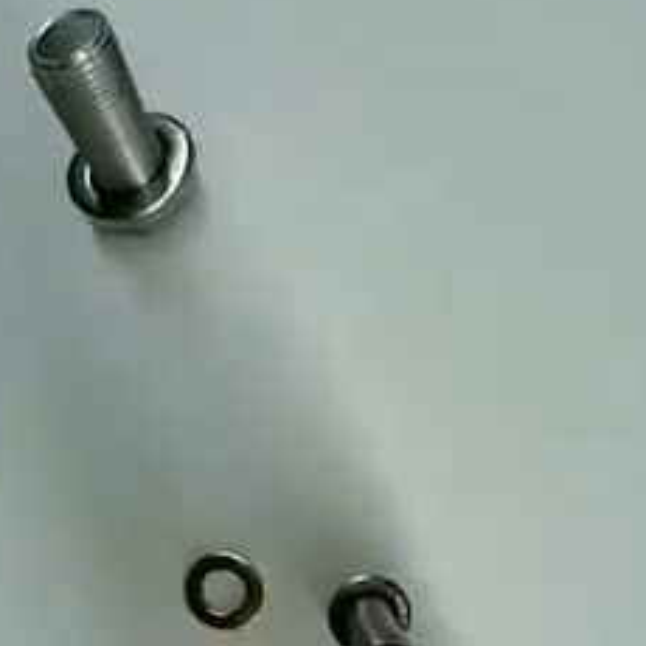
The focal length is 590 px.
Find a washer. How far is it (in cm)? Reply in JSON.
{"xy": [223, 585], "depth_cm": 14.4}
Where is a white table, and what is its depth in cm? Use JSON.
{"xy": [641, 183], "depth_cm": 16.7}
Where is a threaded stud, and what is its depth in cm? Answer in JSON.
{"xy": [99, 110], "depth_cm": 11.8}
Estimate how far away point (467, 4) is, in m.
0.185
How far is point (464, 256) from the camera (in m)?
0.162
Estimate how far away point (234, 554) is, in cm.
14.6
